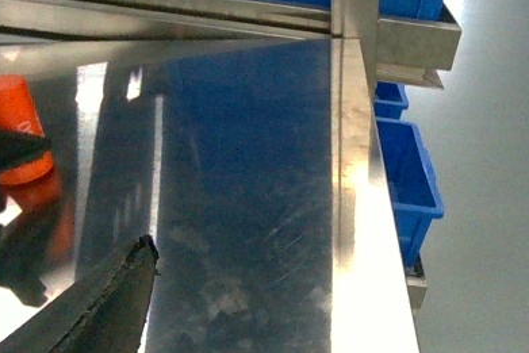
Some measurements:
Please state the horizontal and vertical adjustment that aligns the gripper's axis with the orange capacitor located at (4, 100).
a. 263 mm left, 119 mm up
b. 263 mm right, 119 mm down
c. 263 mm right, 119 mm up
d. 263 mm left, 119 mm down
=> d.
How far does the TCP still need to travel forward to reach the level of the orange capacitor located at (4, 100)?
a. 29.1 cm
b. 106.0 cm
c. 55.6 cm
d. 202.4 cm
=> a.
